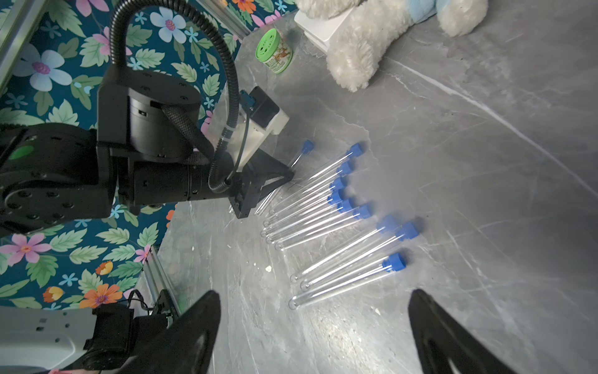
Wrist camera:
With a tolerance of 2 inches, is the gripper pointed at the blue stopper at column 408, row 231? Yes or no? No.
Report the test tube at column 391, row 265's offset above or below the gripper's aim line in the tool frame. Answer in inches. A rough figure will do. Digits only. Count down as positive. 3
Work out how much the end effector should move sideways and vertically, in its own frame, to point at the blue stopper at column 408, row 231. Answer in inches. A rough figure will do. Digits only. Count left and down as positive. (-4, 2)
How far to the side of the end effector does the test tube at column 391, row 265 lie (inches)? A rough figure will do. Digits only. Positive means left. -3
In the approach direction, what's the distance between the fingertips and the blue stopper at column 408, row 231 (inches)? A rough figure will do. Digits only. 4
